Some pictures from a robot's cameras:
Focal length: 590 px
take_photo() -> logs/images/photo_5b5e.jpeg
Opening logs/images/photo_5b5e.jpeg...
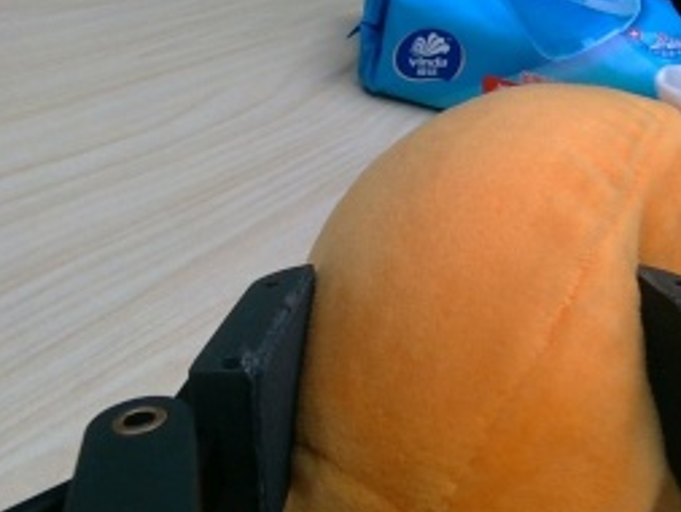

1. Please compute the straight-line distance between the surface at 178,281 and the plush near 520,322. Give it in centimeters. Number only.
15
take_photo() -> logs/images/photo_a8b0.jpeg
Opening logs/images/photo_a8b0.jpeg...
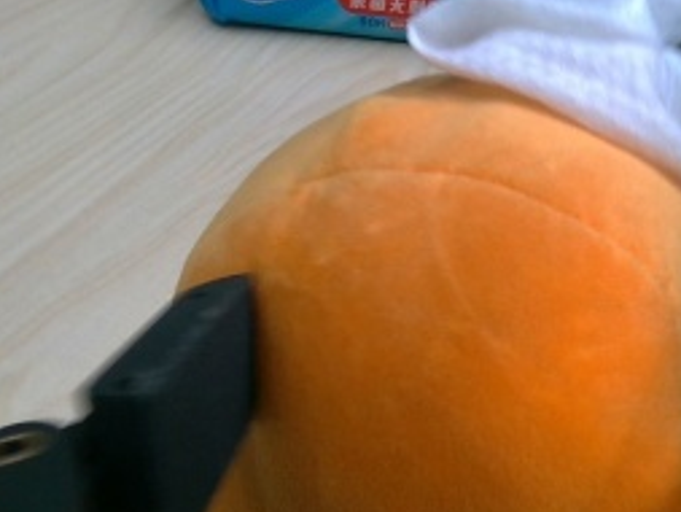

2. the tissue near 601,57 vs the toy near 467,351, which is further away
tissue
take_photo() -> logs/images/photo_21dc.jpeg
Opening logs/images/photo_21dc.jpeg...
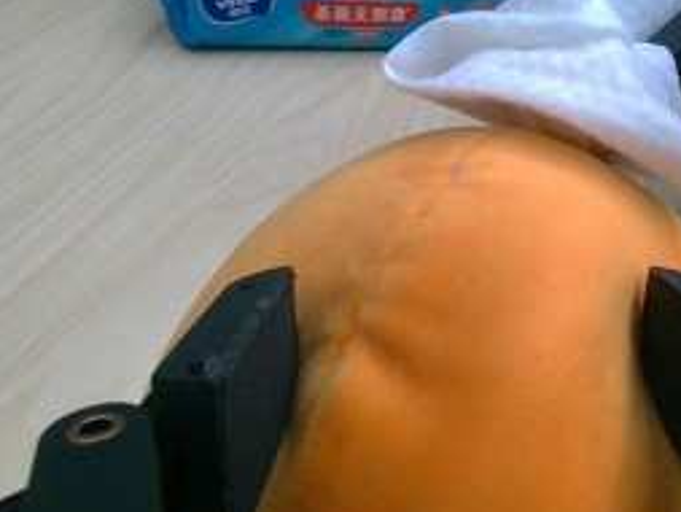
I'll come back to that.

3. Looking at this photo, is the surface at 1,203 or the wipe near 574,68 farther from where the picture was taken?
surface at 1,203
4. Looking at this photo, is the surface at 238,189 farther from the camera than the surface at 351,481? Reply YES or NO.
YES
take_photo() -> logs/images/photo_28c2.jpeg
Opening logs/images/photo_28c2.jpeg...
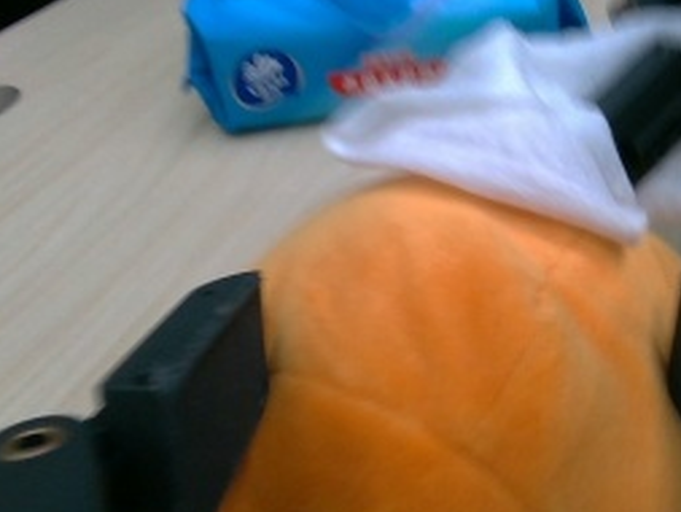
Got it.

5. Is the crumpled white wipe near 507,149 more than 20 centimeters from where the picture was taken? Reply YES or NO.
NO
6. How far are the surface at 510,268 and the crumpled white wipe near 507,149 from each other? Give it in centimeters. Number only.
3
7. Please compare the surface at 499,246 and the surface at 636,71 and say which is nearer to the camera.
surface at 499,246
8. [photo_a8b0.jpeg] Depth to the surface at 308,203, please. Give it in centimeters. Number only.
9
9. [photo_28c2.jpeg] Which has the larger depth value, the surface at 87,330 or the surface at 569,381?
surface at 87,330
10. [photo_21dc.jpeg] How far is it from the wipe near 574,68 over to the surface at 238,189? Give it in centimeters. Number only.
16
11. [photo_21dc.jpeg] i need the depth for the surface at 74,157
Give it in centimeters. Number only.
26
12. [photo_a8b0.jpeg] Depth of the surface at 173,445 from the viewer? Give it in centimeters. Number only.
7
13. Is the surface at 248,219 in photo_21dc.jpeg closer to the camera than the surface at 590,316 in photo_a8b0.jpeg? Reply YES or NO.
NO
